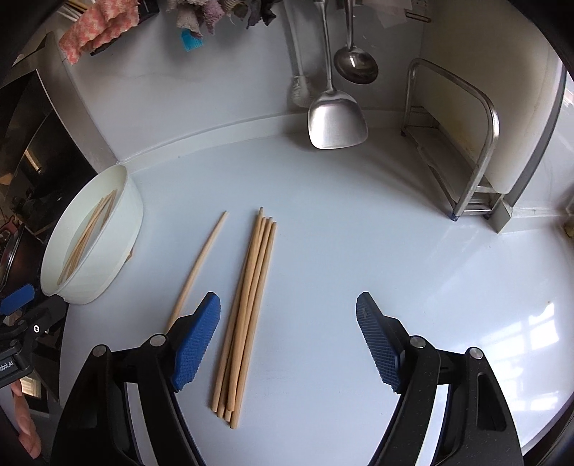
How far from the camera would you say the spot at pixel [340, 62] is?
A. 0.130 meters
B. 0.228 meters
B
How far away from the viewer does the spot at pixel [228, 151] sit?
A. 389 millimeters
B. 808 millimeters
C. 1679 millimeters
A
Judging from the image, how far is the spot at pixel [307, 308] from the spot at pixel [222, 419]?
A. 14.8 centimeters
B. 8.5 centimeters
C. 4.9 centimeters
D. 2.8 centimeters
A
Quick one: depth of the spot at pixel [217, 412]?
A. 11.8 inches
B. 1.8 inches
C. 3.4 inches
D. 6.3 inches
D
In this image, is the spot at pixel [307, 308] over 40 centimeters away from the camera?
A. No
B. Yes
A
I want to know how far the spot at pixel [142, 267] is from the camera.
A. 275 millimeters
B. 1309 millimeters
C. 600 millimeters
A
